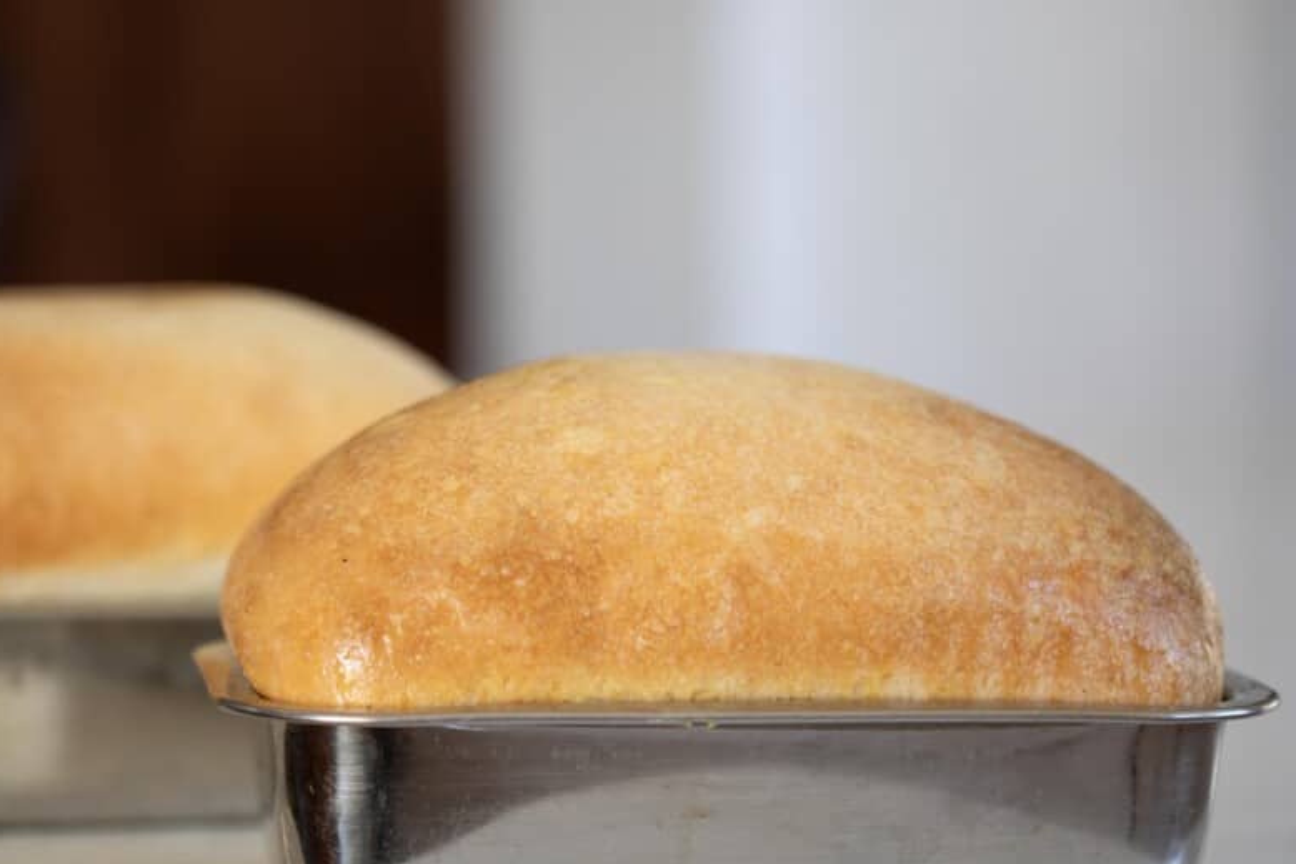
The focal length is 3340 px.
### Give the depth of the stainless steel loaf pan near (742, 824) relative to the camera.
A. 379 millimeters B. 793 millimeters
B

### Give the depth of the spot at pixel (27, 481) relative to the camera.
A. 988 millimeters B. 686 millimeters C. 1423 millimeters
A

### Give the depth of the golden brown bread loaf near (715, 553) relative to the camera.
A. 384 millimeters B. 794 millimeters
B

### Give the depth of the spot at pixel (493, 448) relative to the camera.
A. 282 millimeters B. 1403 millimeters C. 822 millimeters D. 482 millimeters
C

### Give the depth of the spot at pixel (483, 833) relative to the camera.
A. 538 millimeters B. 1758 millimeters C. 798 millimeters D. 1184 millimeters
C

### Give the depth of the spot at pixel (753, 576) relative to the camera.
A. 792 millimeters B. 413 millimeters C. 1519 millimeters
A

